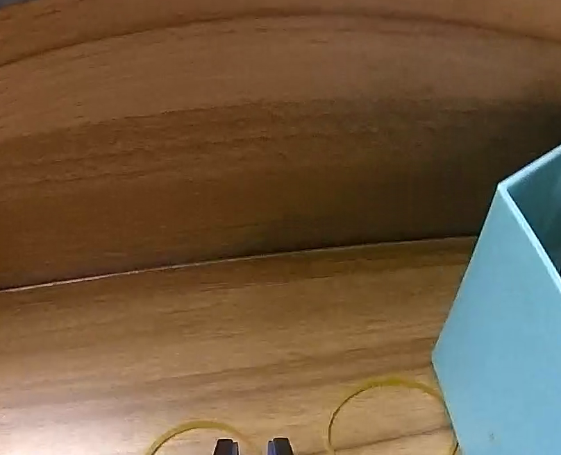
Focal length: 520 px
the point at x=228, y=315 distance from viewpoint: 18.4 cm
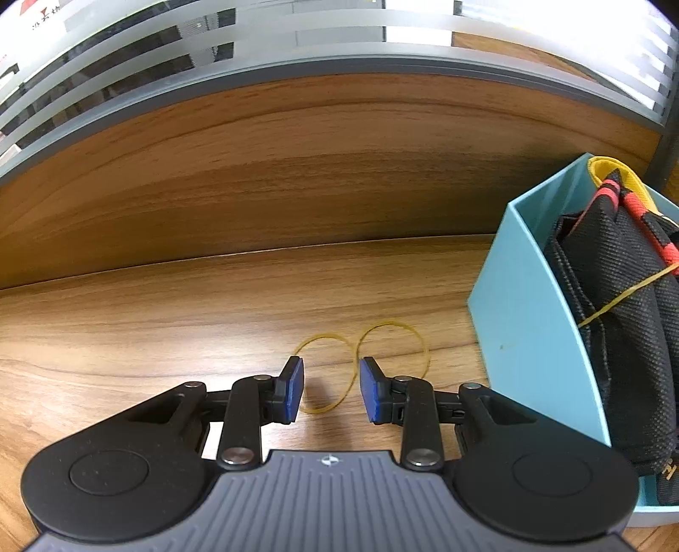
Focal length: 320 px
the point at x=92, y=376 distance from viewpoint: 18.3 cm
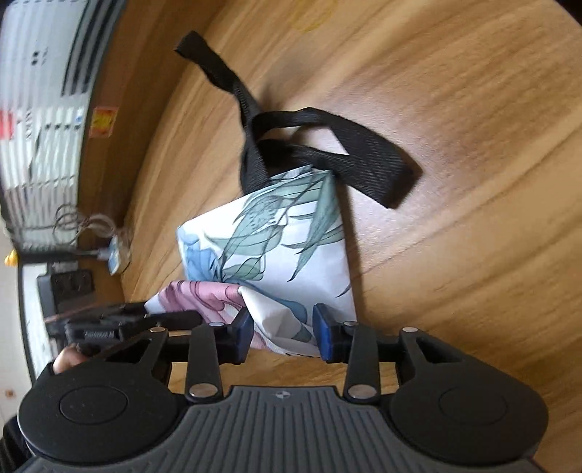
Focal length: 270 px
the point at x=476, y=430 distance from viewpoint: 3.7 cm
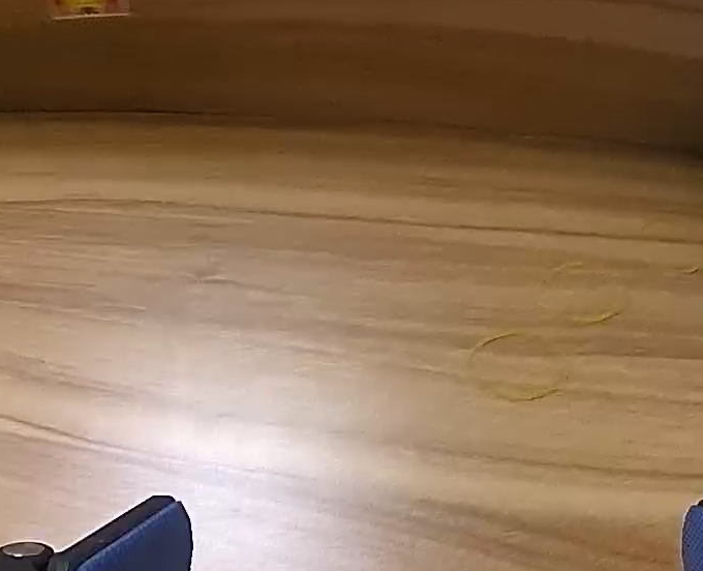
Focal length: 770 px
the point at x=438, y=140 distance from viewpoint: 52.3 cm
